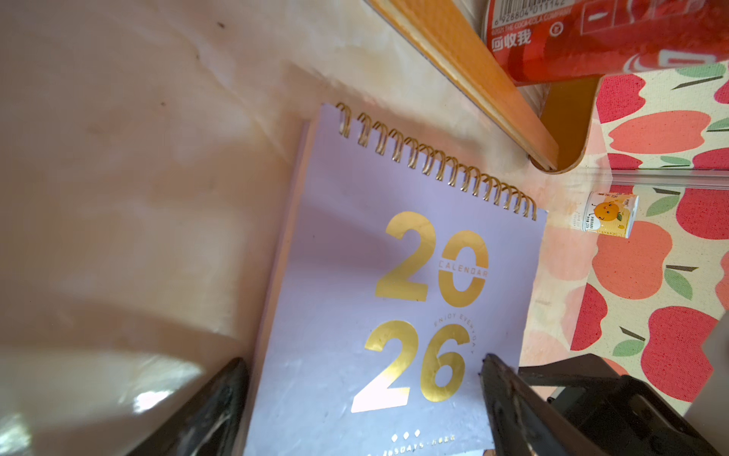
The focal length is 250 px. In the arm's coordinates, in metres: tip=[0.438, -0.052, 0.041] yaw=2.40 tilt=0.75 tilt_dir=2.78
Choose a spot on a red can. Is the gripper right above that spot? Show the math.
Red can: at (550, 40)
Where the gripper would land: (350, 358)
Gap right in the picture ≈ 0.115 m
Gap up in the picture ≈ 0.127 m
Picture right, in the arm's axes = (cos(yaw), sin(yaw)) = (cos(2.40), sin(2.40)) = (-0.737, 0.675)
Picture up, in the arm's axes = (-sin(yaw), cos(yaw)) = (-0.675, -0.737)
Move = gap right × picture right + gap up × picture up = 0.115 × (-0.737, 0.675) + 0.127 × (-0.675, -0.737) = (-0.170, -0.016) m
Goal = tip + move = (0.438, -0.052) + (-0.170, -0.016) = (0.268, -0.068) m
Length of the move = √((-0.170)² + (-0.016)²) = 0.171 m
Lined up (within 0.02 m)? 0.171 ≥ 0.02, so no
